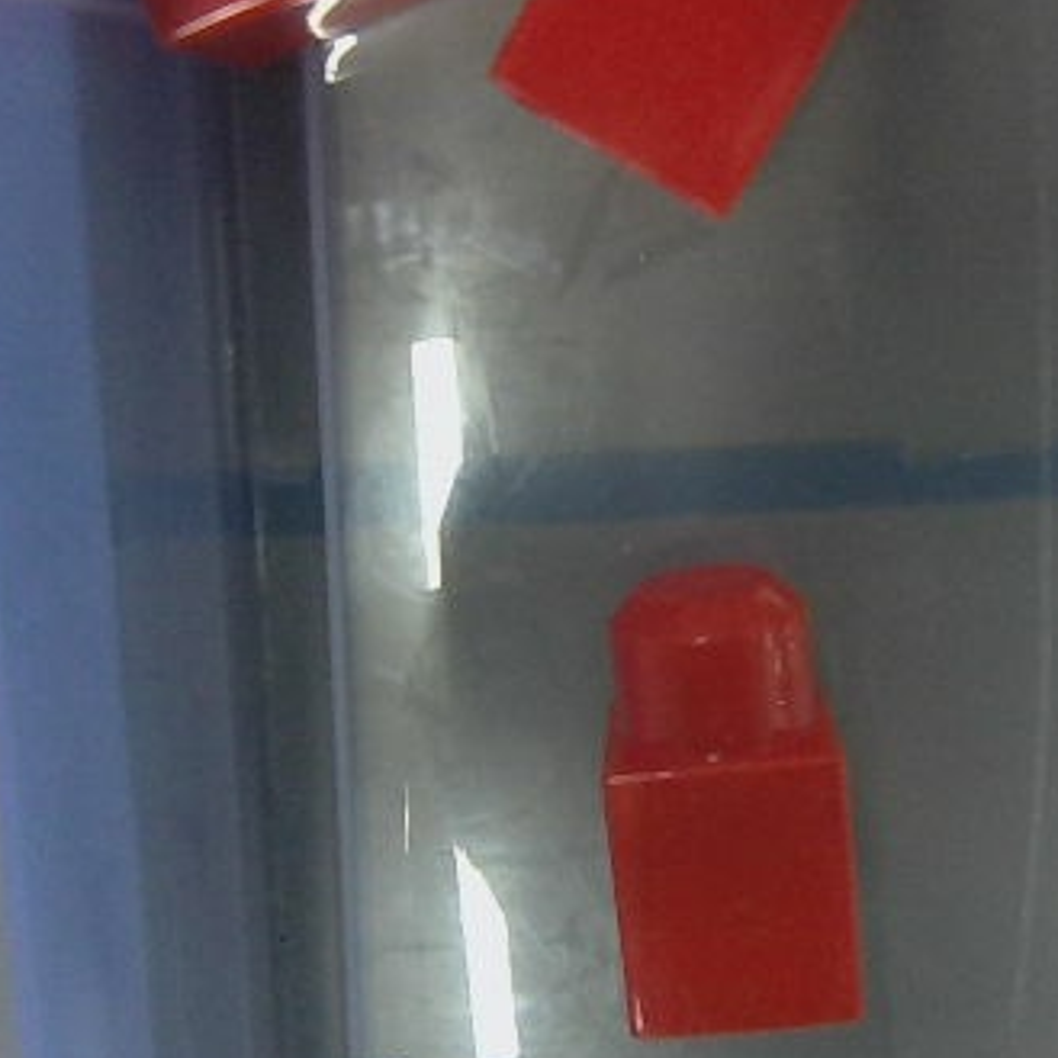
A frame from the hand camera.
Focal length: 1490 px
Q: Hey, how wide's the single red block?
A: I'd say 3.1 cm.
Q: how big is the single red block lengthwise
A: close to 6.2 cm
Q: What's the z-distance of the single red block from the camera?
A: Roughly 18.9 cm.
